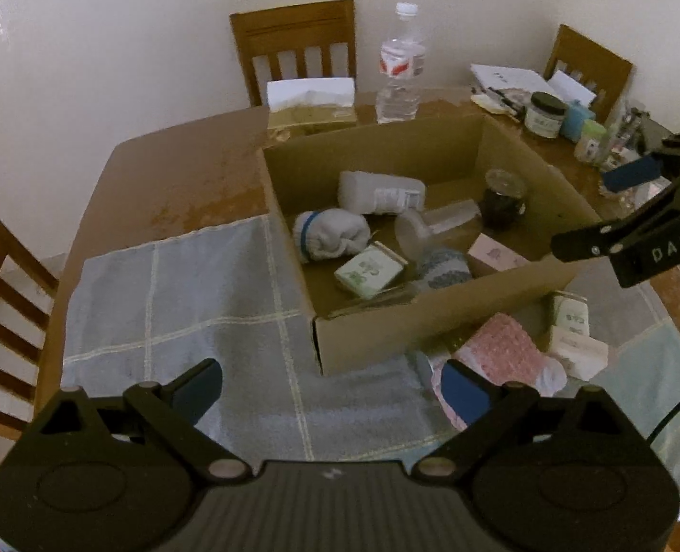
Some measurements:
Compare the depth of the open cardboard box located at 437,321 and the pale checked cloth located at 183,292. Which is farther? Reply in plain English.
I think the pale checked cloth.
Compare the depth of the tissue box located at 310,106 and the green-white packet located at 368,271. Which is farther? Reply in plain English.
I think the tissue box.
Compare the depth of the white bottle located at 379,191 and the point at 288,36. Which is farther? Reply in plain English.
I think the point at 288,36.
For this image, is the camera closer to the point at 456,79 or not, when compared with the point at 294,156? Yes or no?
no
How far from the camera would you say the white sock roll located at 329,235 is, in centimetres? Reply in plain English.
Looks like 34.7 centimetres.
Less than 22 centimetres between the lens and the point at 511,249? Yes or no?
no
